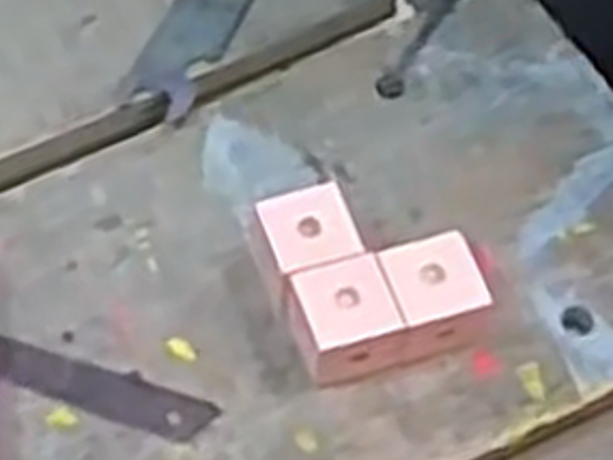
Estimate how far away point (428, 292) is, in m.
0.55
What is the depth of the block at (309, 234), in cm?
58.0
